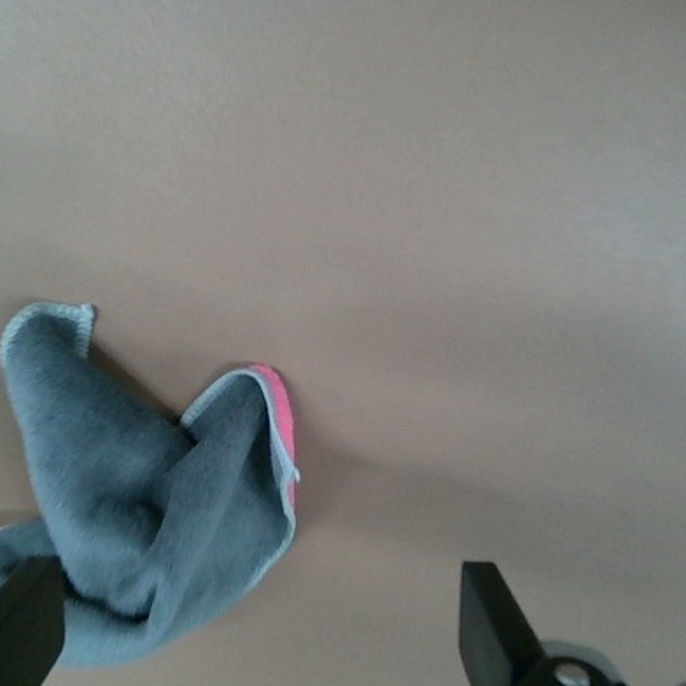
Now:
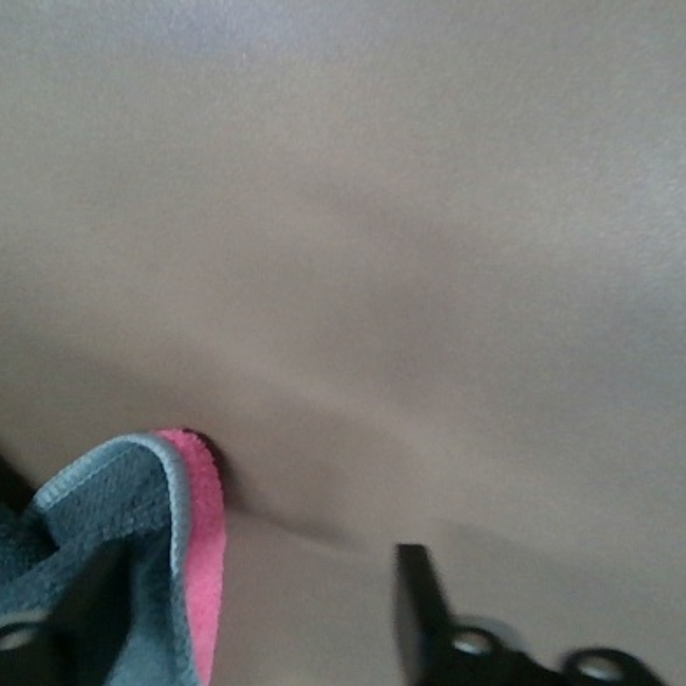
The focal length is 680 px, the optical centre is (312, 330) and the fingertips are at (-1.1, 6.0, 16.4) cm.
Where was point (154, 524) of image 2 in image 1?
[255, 414]
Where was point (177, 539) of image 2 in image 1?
[271, 418]
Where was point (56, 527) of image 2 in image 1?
[196, 432]
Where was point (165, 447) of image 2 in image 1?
[255, 372]
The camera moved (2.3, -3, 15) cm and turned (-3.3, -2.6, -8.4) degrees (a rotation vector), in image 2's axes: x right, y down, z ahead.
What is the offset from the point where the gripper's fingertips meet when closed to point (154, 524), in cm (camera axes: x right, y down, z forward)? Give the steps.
Match in image 1: (255, 414)
Lens distortion: small
Corrected for the turn = (255, 414) rotated by (3.3, 2.6, 8.4) degrees = (277, 368)
Disparity in y = 368 − 524 = -156 px
Pixels from centre = 368 − 330 = 38 px
Depth = (focal length × move down − pixels from centre × move ahead) / disparity = (680 × (-3) − 38 × 15) / (-156) = (-2040 − 570) / (-156) = -2610 / (-156) = 16.7 cm
Right of the camera = (x − centre x) × depth / focal length = (154 − 312) × 16.7 / 680 = -3.9 cm
Down from the camera = (y − centre y) × depth / focal length = (524 − 330) × 16.7 / 680 = 4.8 cm
Offset = (right, down, depth) − fingertips = (-3.9, 4.8, 16.7) − (-1.1, 6.0, 16.4) = (-2.8, -1.2, 0.3) cm
Between the fingers? maybe
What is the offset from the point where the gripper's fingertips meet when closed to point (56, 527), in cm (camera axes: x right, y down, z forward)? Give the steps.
Match in image 1: (196, 432)
Lens distortion: small
Corrected for the turn = (196, 432) rotated by (3.3, 2.6, 8.4) degrees = (217, 376)
Disparity in x = 217 − 56 = 161 px
Pixels from centre = 217 − 312 = -95 px
Depth = (focal length × move right − pixels from centre × move ahead) / disparity = (680 × 2.3 − (-95) × 15) / 161 = (1564 − (-1425)) / 161 = 2989 / 161 = 18.6 cm
Right of the camera = (x − centre x) × depth / focal length = (56 − 312) × 18.6 / 680 = -7.0 cm
Down from the camera = (y − centre y) × depth / focal length = (527 − 330) × 18.6 / 680 = 5.4 cm
Offset = (right, down, depth) − fingertips = (-7.0, 5.4, 18.6) − (-1.1, 6.0, 16.4) = (-5.9, -0.6, 2.2) cm
Between the fingers? no
